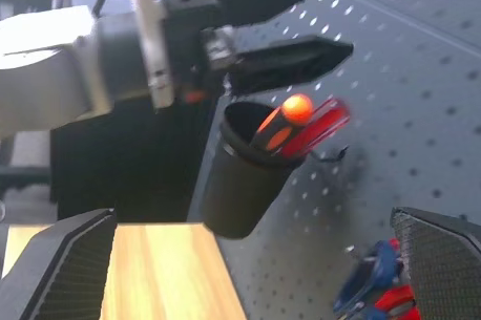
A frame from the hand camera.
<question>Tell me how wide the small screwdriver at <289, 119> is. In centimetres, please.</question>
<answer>approx. 2.4 cm</answer>
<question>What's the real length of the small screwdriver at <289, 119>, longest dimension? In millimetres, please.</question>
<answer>approx. 56 mm</answer>
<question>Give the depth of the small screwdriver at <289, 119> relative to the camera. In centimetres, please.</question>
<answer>approx. 29.7 cm</answer>
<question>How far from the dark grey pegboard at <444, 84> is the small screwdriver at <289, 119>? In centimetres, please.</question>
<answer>approx. 10.6 cm</answer>
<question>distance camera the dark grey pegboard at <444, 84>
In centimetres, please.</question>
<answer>approx. 27.7 cm</answer>
